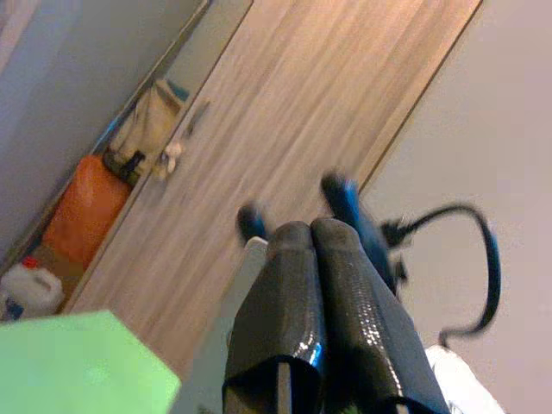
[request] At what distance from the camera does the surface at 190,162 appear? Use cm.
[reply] 89.9 centimeters.
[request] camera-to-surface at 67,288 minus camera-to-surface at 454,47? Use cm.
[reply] 25.9 centimeters.
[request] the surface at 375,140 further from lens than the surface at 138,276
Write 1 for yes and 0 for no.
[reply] 0
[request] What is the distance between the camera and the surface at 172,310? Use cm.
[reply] 93.3 centimeters.
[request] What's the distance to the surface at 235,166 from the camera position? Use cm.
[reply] 87.7 centimeters.
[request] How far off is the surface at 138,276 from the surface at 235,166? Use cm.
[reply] 40.2 centimeters.
